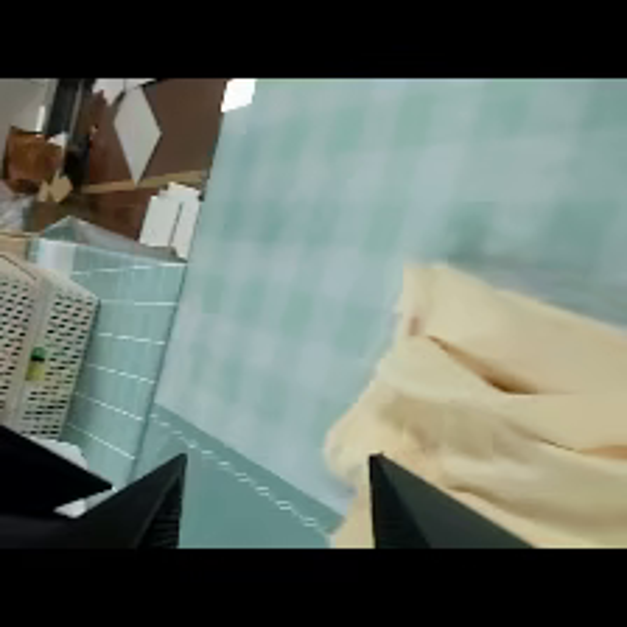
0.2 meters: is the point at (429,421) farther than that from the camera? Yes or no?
Yes.

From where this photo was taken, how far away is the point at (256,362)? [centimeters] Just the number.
56.7

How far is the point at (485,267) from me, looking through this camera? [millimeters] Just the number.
381

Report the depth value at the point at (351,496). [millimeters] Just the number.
452

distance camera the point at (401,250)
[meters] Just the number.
0.440

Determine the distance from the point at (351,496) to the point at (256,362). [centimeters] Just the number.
16.3

